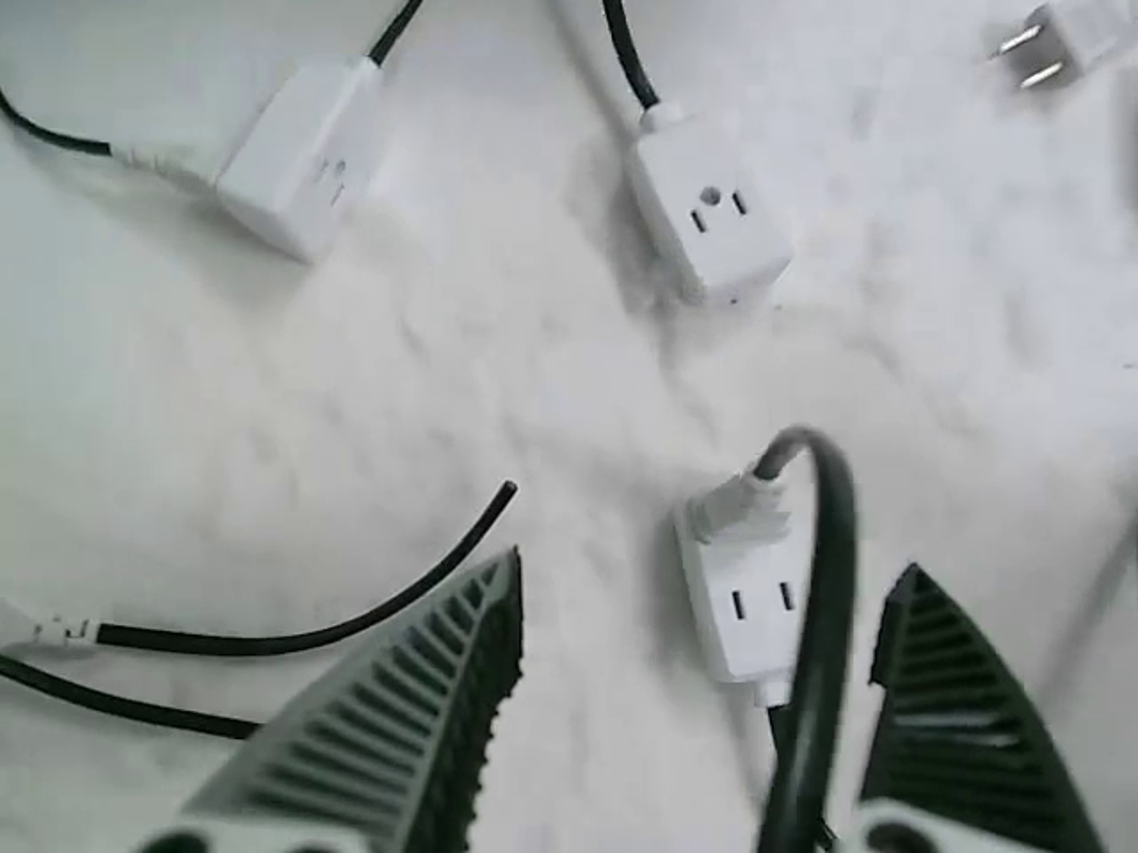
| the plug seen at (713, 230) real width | 2.9 cm |
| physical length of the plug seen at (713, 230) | 5.6 cm |
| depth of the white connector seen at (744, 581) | 20.8 cm |
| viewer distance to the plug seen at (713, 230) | 21.1 cm |
